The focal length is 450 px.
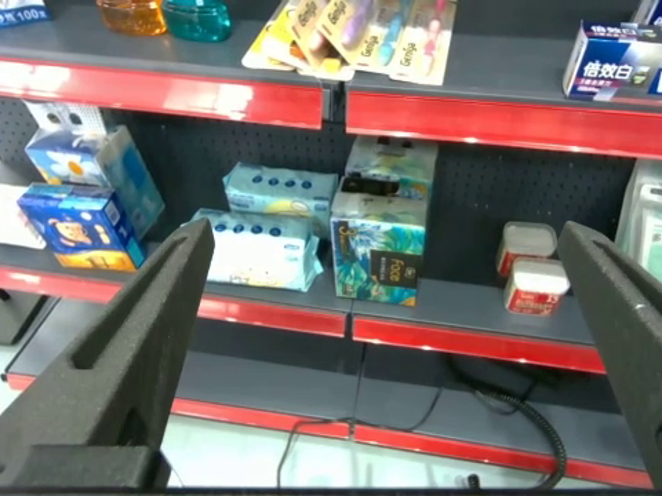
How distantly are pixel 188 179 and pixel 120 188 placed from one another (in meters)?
0.130

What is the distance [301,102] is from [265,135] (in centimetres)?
35.3

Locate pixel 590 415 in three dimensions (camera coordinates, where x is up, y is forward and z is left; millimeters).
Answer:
(-371, 953, -577)

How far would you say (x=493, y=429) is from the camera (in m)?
0.936

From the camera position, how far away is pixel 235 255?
0.731 meters

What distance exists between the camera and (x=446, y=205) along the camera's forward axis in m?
0.821

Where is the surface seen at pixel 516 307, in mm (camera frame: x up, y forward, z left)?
(-97, 707, -302)

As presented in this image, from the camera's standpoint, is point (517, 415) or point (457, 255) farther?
point (517, 415)

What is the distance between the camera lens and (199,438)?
1.036m

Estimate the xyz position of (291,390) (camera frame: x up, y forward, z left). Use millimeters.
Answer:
(-317, 1000, 84)

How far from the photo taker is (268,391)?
99.7 centimetres

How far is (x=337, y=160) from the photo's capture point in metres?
0.793

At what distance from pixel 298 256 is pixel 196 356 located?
1.654 ft

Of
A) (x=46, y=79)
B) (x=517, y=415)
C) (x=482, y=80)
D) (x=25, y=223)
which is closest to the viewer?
(x=482, y=80)

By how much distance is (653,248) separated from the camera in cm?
67.0

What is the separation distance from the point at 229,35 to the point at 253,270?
1.157ft

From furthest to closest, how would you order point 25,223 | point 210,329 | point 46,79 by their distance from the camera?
point 210,329, point 25,223, point 46,79

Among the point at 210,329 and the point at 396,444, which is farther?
the point at 210,329

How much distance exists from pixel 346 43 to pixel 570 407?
915 mm

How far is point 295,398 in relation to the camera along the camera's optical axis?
0.985 m

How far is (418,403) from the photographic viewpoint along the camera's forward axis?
97.6 centimetres

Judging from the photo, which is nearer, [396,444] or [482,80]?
[482,80]

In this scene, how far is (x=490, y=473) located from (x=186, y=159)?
35.59 inches
